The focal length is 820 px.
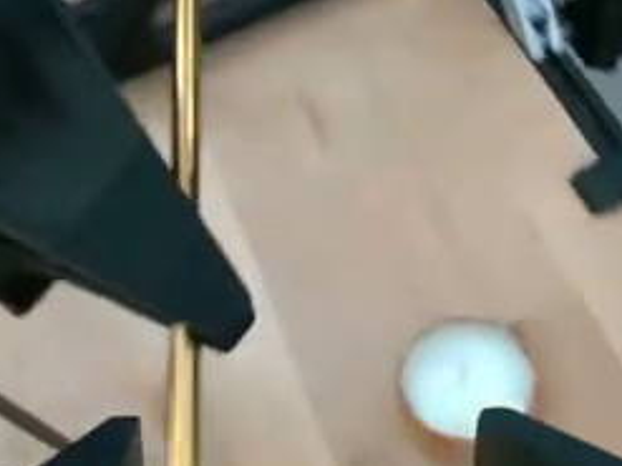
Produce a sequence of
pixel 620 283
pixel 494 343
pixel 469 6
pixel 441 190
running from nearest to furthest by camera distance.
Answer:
pixel 494 343 < pixel 620 283 < pixel 441 190 < pixel 469 6

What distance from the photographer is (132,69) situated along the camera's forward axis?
1.734 ft

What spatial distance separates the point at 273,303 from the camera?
0.433m

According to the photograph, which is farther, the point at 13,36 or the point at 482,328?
the point at 482,328

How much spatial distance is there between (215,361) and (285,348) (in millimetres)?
38

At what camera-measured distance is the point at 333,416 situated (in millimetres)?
396

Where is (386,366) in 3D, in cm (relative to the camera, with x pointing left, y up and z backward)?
(-3.6, -6.6, -40.4)

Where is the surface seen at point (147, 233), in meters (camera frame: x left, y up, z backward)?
(0.031, 0.000, -0.151)

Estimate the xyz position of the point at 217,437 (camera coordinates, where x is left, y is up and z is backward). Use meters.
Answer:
(0.047, -0.102, -0.399)

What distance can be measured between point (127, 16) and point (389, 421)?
295 millimetres

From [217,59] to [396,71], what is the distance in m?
0.115

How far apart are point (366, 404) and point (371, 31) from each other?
238 millimetres

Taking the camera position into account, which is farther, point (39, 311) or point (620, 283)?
point (39, 311)

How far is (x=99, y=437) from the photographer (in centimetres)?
9.4

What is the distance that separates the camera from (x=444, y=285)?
0.422 m

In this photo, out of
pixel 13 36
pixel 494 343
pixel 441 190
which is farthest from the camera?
pixel 441 190

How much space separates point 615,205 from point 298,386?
183 millimetres

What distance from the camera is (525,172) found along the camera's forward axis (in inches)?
17.60

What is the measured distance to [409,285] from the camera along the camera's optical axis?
425mm

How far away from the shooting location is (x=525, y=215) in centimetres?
43.5

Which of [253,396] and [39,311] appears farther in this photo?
[39,311]

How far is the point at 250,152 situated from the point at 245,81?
54 mm

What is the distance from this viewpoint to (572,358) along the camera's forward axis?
392 mm
